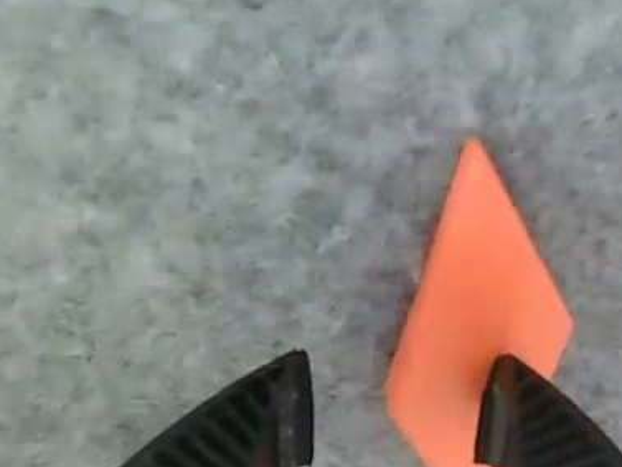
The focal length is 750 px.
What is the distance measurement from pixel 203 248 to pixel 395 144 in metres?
0.037

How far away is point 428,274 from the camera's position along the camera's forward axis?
0.405ft

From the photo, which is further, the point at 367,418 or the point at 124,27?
the point at 367,418

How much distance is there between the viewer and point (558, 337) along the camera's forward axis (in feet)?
0.425

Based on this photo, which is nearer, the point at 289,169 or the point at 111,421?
the point at 289,169

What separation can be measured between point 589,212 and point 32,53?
0.294 feet

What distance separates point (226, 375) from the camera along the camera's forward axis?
0.138 metres

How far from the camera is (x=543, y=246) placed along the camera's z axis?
12.3cm

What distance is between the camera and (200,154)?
0.119 meters

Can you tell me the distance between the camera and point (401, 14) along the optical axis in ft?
0.356

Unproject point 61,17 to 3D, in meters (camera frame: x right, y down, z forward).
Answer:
(-0.036, -0.031, 0.112)

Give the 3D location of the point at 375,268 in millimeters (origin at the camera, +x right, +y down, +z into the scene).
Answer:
(11, 6, 127)

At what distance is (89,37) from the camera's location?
11.3cm

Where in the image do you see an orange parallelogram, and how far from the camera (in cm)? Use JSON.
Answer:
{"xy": [479, 292], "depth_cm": 12.2}

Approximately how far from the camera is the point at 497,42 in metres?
0.109

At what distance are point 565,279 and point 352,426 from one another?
4.9 cm
